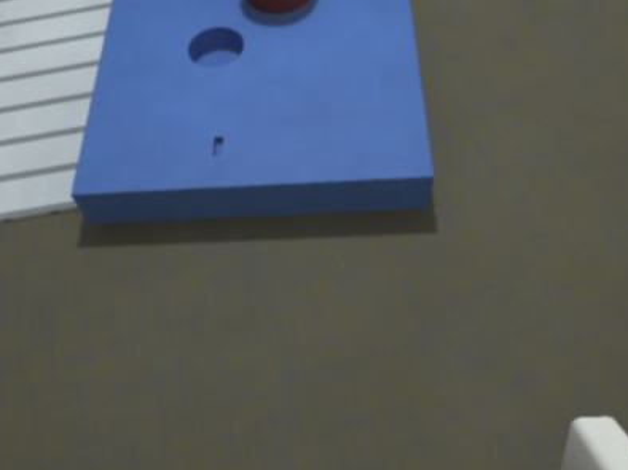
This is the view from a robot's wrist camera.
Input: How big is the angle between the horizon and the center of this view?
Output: 59 deg
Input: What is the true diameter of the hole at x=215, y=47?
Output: 0.03 m
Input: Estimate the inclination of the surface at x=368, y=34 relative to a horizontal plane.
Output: 0 deg
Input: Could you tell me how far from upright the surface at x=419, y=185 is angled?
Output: 1 deg
